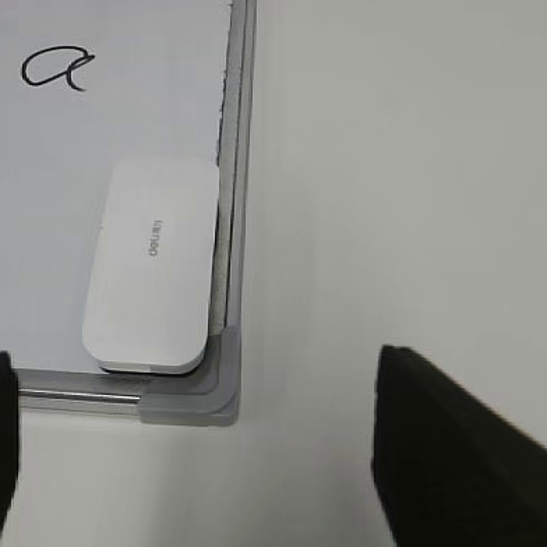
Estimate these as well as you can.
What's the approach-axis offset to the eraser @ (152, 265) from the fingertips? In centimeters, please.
21.9 centimetres.

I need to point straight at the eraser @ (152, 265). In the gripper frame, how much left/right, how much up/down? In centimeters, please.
1.7 centimetres to the left / 7.8 centimetres down.

